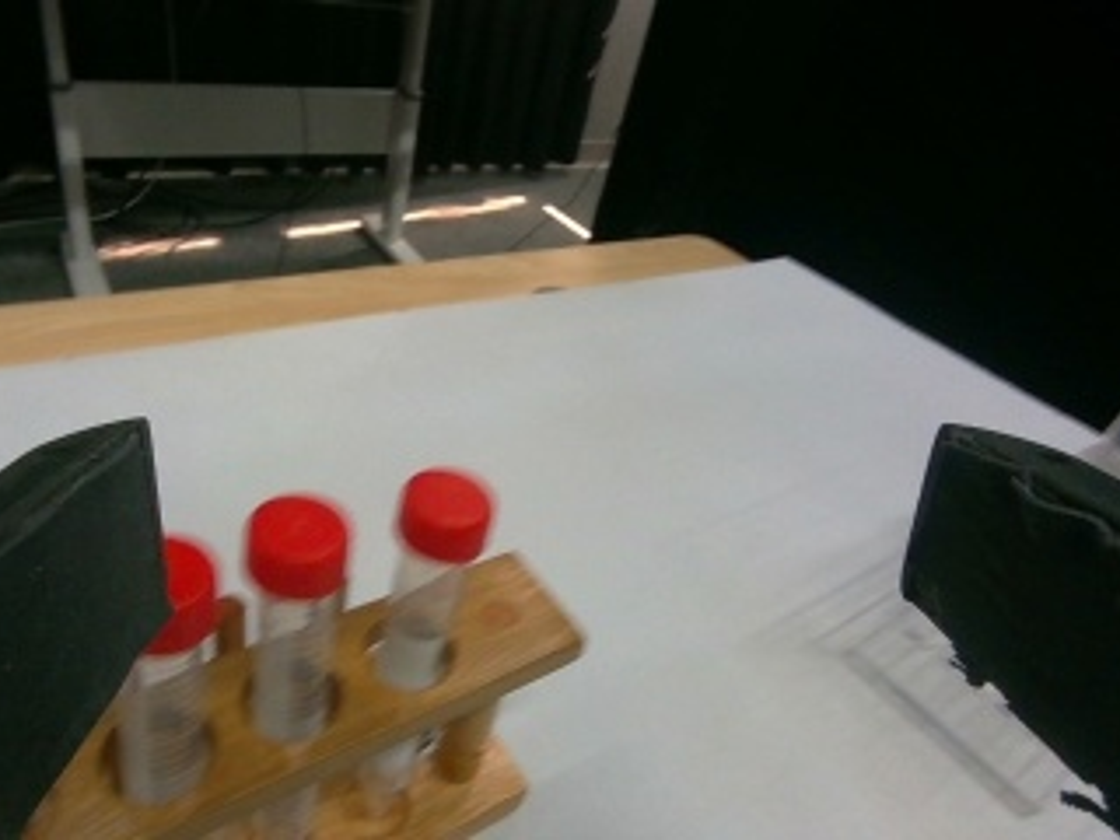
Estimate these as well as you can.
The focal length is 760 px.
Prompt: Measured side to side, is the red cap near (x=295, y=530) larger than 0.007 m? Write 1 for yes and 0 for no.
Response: 1

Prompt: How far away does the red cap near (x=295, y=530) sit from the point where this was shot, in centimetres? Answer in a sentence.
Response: Seen from the camera, the red cap near (x=295, y=530) lies at a depth of 14.9 cm.

